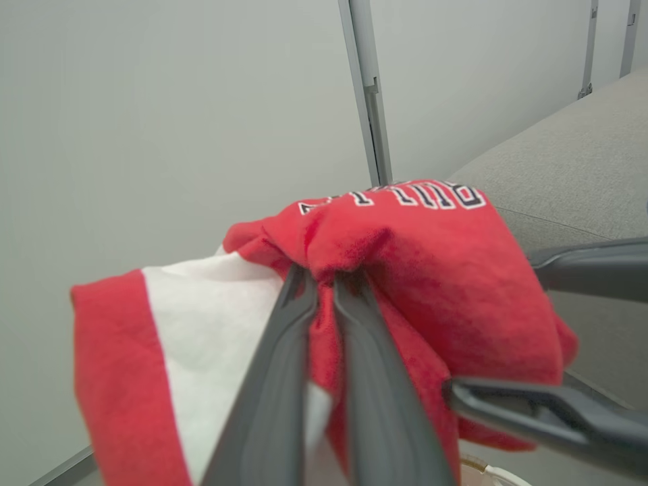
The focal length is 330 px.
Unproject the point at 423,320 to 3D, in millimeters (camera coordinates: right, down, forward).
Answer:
(28, 22, 91)

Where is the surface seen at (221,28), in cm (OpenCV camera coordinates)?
(-16.8, -35.1, 52.5)

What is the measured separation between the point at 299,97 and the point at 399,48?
28.5cm

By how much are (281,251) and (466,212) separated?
5.7 centimetres

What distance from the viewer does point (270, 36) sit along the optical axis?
572 millimetres

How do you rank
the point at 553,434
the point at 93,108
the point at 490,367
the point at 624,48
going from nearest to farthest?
the point at 553,434
the point at 490,367
the point at 93,108
the point at 624,48

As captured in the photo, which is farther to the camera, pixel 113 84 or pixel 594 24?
pixel 594 24

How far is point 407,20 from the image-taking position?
0.715 meters

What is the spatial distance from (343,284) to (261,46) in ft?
2.010

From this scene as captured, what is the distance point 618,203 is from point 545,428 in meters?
0.453

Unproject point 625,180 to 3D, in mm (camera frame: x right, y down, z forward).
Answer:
(394, -81, 405)

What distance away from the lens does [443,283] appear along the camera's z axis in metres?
0.088

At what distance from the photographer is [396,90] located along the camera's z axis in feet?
2.517

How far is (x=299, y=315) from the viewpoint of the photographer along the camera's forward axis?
7.7 cm

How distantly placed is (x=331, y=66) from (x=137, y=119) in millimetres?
378

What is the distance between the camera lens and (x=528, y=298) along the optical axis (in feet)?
0.292

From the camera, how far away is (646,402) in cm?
37.4

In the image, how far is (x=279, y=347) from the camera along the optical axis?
0.231ft

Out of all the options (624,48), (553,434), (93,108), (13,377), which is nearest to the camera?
(553,434)

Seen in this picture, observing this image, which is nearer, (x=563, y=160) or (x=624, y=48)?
(x=563, y=160)

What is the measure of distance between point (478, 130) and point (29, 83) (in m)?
1.048

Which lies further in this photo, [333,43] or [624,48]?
[624,48]

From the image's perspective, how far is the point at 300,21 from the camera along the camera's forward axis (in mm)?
592
